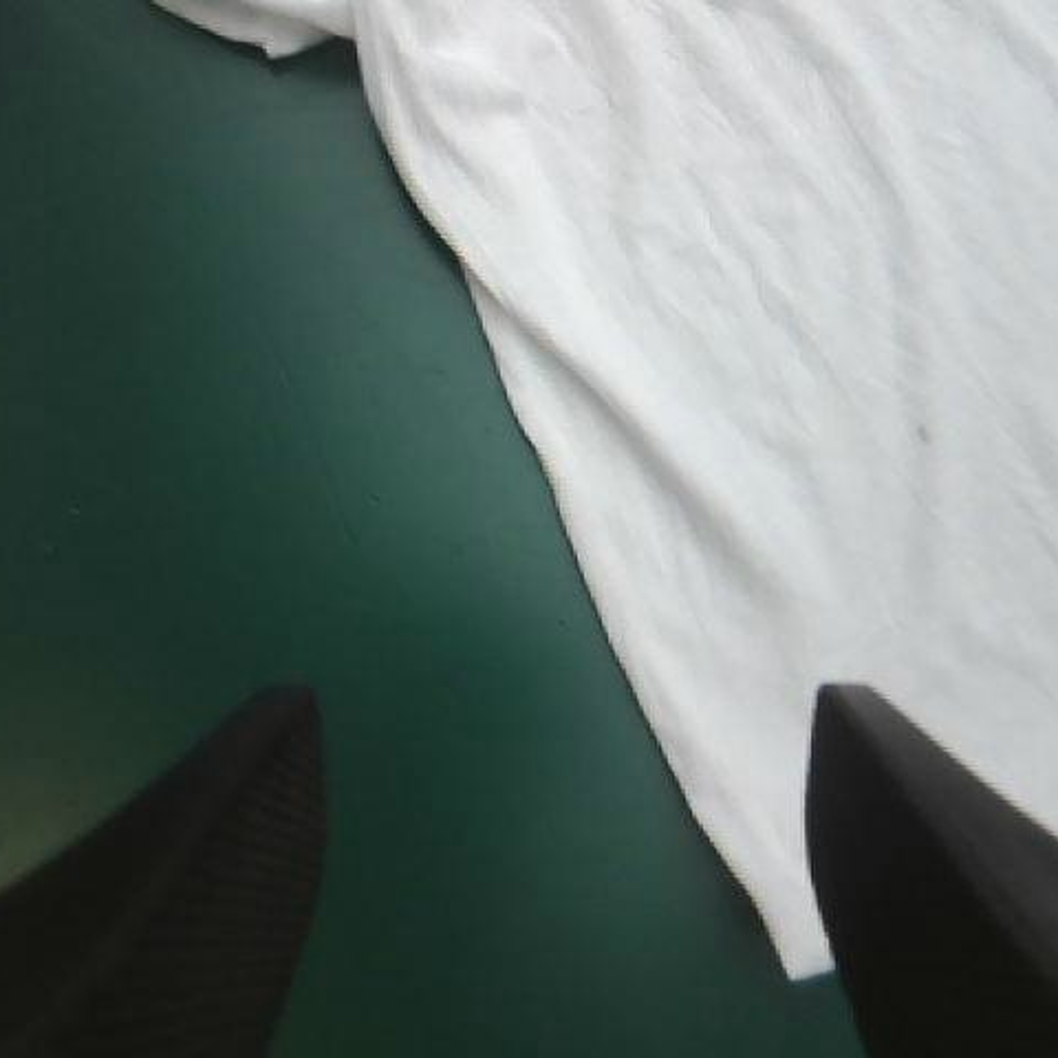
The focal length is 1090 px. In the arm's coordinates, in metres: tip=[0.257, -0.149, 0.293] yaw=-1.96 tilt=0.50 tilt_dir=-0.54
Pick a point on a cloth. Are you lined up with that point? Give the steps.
Cloth: pixel (878, 307)
Going straight down, the gripper lands at: (515, 674)
Error right in the picture ≈ 0.122 m
Error up in the picture ≈ 0.115 m
Picture right, in the arm's axes = (cos(yaw), sin(yaw)) = (cos(-1.96), sin(-1.96)) = (-0.379, -0.925)
Picture up, in the arm's axes = (-sin(yaw), cos(yaw)) = (0.925, -0.379)
Move = error right × picture right + error up × picture up = 0.122 × (-0.379, -0.925) + 0.115 × (0.925, -0.379) = (0.060, -0.156) m
New position = tip + move = (0.257, -0.149) + (0.060, -0.156) = (0.317, -0.305) m
Distance to move = √(0.060² + (-0.156)²) = 0.167 m
Lined up (within 0.02 m)? 0.167 ≥ 0.02, so no
